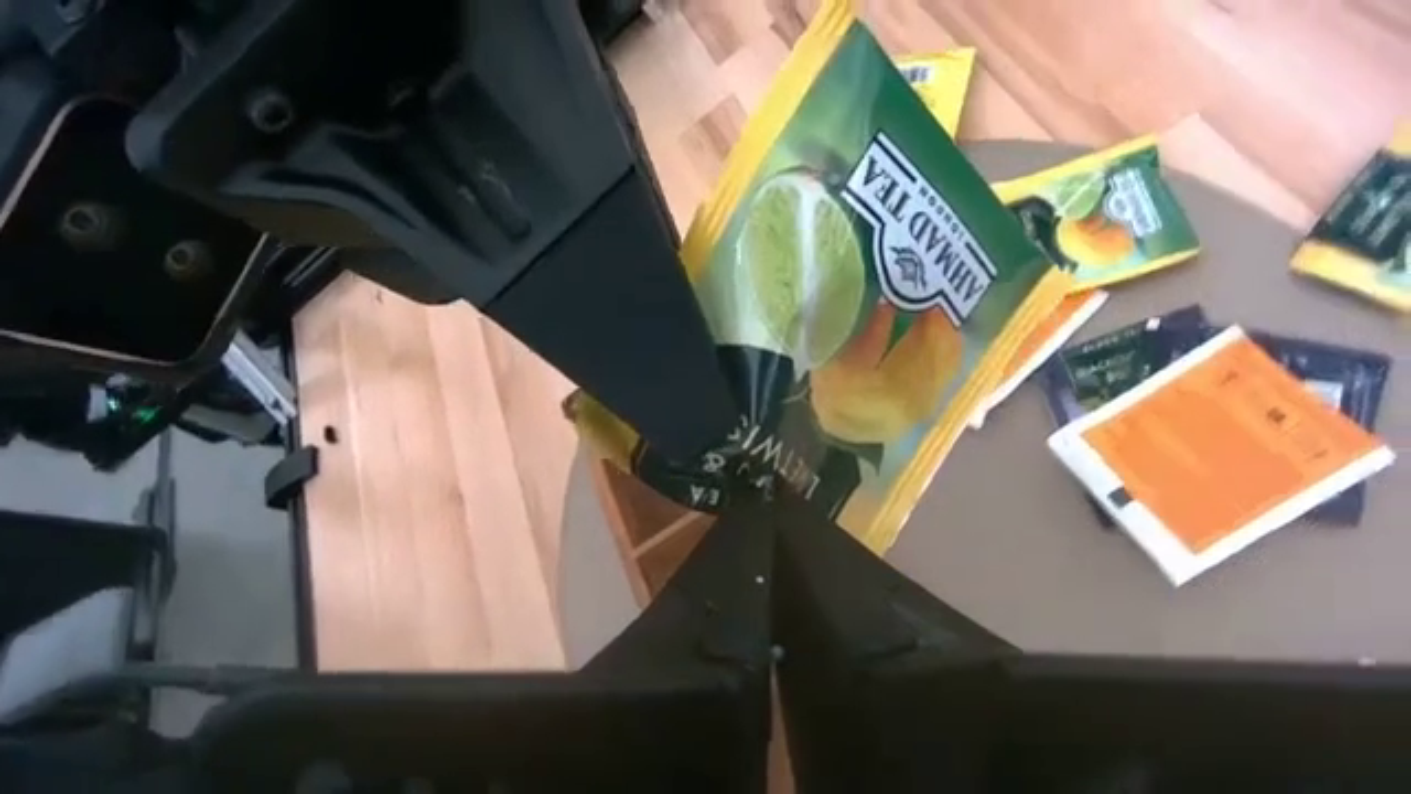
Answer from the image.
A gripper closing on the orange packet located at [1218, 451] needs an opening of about 7.9 centimeters.
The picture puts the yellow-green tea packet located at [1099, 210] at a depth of 30.7 centimeters.
